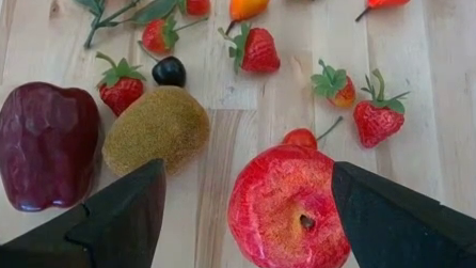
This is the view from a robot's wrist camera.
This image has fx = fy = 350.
Input: How far is the dark cherry at (169, 73) from where the picture was taken? Measure in millimeters. Digits only.
Output: 254
Input: Teleop question: on the wrist feed, do I drive up or down to aim at the large red fruit at (283, 216)?
Output: down
Input: how far ahead of the gripper tips is the large red fruit at (283, 216) along its axis
Measure in millimeters. Digits only.
Output: 58
Input: Distance between end-effector fingertips and the big magenta-red fruit at (48, 134)? Measure in millimeters. Digits only.
Output: 150
Input: am i left of the dark cherry at (169, 73)
(Y/N)
Output: N.
Input: Verify: TCP axis passes within 30mm of the brown kiwi at (159, 128). (Y/N)
Output: N.
